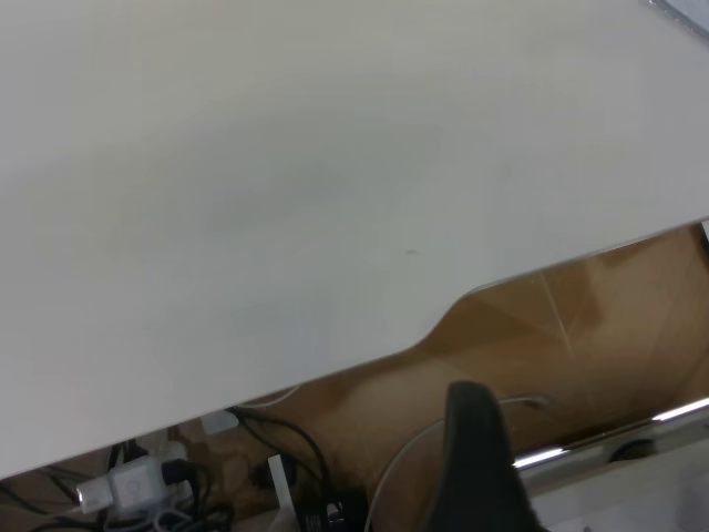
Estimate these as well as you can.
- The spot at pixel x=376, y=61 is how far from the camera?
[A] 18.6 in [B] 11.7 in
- A
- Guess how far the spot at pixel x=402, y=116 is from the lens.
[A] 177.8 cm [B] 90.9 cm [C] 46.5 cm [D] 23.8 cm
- C
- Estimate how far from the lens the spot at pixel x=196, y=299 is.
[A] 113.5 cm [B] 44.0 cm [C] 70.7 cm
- B
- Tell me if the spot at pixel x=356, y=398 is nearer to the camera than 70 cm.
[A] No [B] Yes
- A
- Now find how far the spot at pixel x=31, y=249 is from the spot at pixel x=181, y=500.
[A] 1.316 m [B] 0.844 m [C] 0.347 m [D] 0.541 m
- B
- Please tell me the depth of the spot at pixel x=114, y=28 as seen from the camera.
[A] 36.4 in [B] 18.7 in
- B
